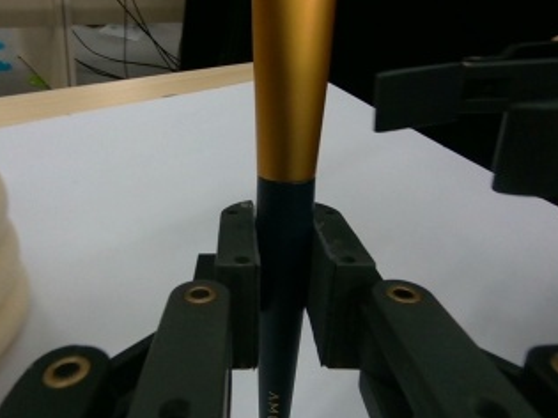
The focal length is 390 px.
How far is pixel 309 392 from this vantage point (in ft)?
0.748

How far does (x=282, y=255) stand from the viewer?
3.52 inches

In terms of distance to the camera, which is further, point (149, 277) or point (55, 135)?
point (55, 135)

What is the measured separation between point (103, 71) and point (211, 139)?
1765 mm

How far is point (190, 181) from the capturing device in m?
0.346

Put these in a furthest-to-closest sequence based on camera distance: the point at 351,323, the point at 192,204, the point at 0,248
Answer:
1. the point at 192,204
2. the point at 0,248
3. the point at 351,323

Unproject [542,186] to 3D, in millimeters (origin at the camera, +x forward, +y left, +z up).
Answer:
(99, -64, 5)

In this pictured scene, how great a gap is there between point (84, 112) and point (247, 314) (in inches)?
15.16

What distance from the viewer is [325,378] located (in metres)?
0.237

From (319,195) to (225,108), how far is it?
0.176 metres

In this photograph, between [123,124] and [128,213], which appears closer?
[128,213]

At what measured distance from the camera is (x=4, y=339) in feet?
0.604

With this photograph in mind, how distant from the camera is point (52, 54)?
151.7 centimetres

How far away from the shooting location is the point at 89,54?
1.955 metres

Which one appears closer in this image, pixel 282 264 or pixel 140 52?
pixel 282 264

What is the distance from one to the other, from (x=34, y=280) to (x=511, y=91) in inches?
10.78

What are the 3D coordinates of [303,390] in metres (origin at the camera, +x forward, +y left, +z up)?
(0.228, -0.014, -0.107)

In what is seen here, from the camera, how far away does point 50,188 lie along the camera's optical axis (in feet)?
0.960

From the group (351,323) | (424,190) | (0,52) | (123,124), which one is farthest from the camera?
(0,52)

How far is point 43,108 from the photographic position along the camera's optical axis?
1.332ft

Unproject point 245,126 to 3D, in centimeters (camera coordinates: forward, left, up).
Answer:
(44.8, 4.0, 9.6)

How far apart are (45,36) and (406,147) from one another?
163.6 cm

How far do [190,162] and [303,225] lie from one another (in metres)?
0.301
